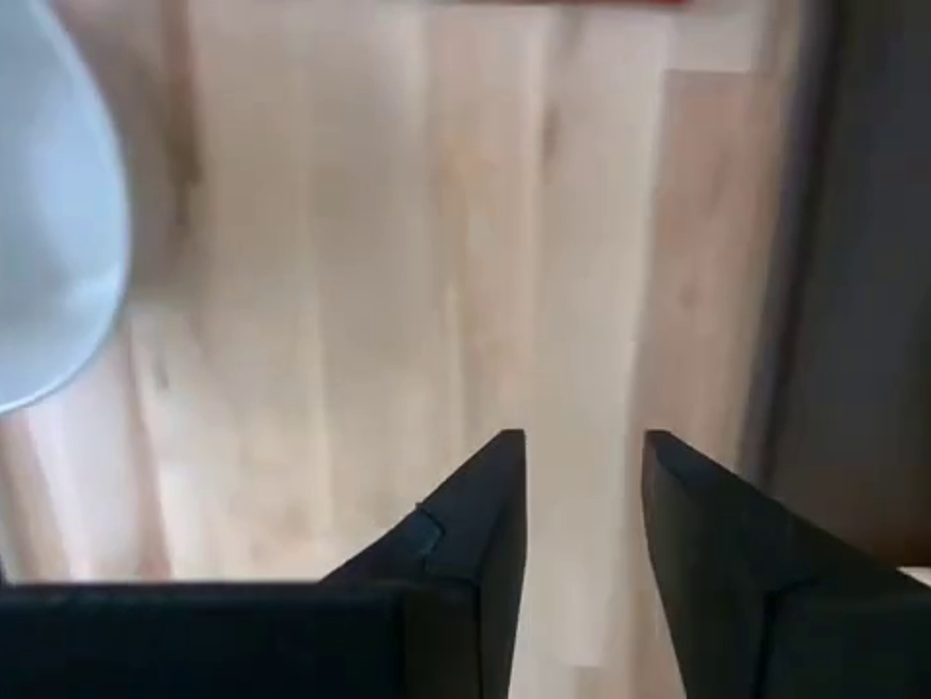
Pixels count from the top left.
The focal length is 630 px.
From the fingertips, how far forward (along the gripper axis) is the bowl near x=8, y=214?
Around 0.171m.
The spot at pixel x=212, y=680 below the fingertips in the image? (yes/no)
Yes.
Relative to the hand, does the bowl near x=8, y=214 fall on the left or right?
Left.
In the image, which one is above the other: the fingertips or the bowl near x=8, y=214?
The bowl near x=8, y=214.
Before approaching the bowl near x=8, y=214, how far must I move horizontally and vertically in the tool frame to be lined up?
Left by 0.235m / up by 0.021m.
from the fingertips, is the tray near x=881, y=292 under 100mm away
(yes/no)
No.
